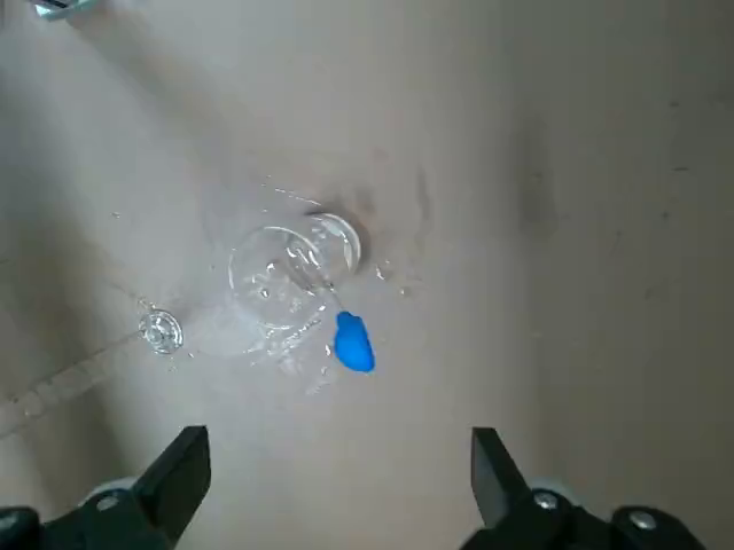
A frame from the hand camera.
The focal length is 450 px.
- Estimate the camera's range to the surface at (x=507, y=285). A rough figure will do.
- 18 inches
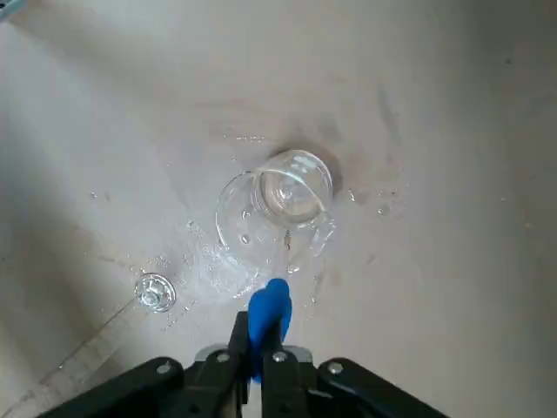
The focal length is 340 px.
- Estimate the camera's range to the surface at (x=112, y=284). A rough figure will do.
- 19 inches
